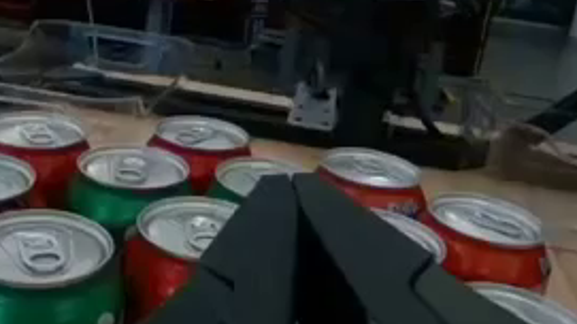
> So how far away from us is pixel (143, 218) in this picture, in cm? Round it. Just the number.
29
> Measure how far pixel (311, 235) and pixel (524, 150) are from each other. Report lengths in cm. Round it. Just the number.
72
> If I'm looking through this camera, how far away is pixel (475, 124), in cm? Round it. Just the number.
80
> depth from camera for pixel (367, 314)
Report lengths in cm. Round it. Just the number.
7
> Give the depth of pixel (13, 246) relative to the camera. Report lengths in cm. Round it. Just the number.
25
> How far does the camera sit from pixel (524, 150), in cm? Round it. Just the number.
76
